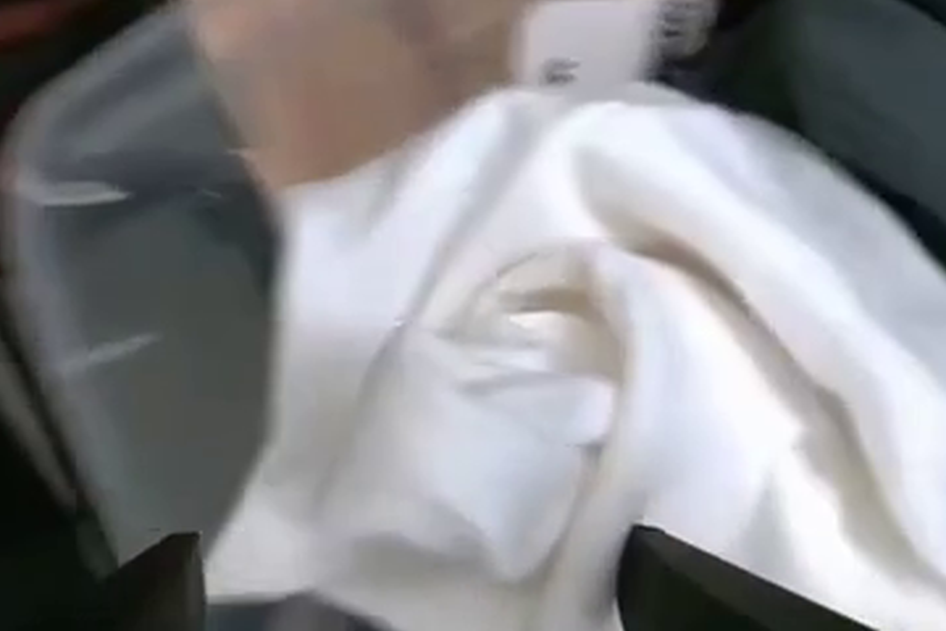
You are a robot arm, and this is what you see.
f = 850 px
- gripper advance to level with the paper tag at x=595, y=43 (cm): 6
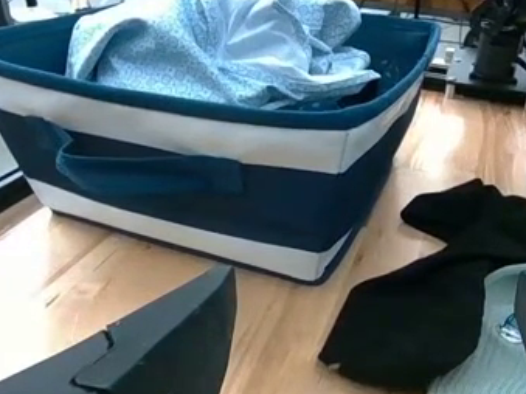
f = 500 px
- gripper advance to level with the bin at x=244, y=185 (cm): 18
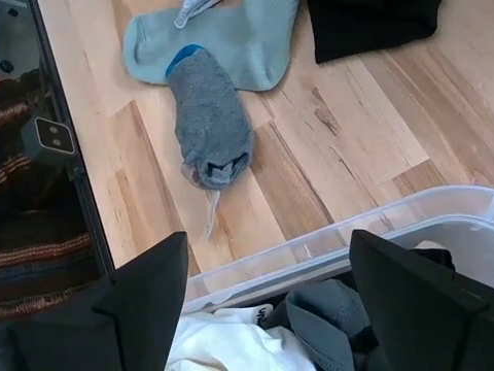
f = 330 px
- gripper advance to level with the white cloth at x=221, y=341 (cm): 3
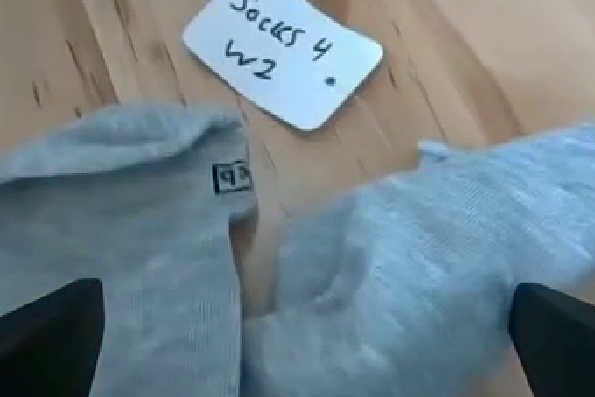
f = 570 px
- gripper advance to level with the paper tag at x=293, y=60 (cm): 7
